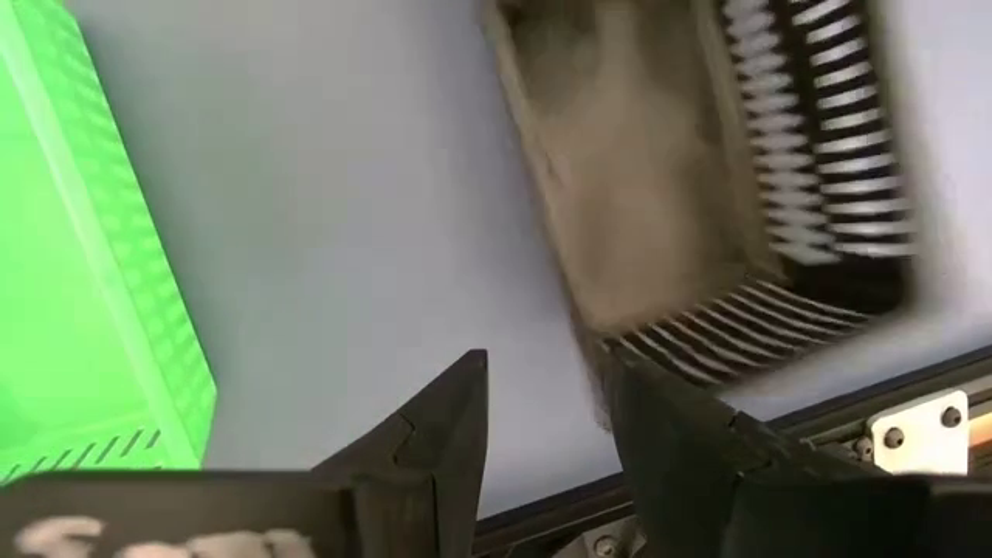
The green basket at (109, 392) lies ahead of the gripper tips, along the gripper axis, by 1.3 in.
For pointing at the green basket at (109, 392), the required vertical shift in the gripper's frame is down.
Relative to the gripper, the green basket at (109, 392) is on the left.
